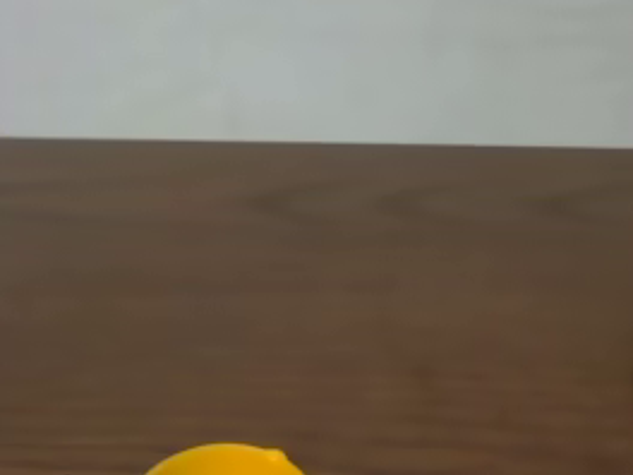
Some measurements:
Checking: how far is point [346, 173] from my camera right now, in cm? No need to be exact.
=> 57 centimeters
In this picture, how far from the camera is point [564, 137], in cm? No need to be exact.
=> 61 centimeters
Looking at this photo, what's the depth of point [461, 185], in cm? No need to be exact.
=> 55 centimeters
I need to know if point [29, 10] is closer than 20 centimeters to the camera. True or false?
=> False
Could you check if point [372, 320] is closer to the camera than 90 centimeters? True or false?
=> True
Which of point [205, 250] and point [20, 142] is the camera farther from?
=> Point [20, 142]
